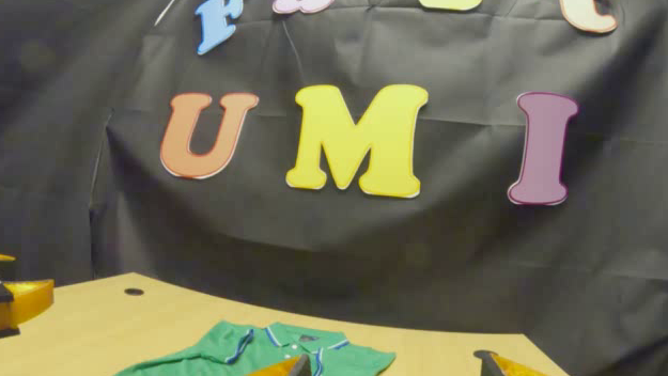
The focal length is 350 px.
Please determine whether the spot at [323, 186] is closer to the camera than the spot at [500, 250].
no

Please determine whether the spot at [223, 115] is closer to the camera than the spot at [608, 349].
no

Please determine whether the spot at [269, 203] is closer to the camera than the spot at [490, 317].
no

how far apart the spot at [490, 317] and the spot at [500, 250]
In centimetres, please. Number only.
20.6

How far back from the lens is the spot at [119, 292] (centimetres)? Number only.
76.9

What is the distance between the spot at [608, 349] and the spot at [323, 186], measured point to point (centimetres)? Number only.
88.2

